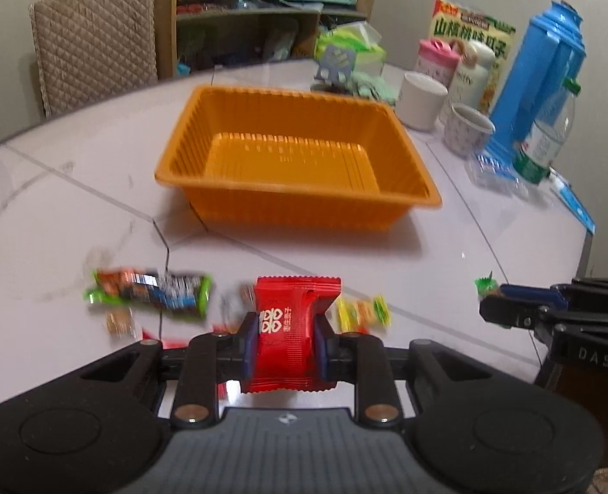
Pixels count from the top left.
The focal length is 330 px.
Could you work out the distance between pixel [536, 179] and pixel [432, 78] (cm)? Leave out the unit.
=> 28.2
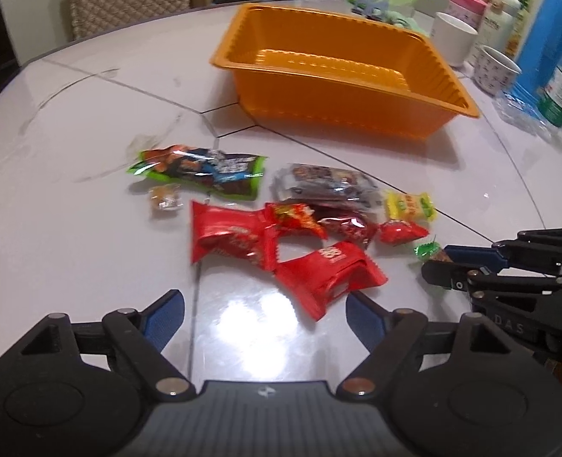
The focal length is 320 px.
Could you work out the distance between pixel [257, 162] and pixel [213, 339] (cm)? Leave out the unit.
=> 13.9
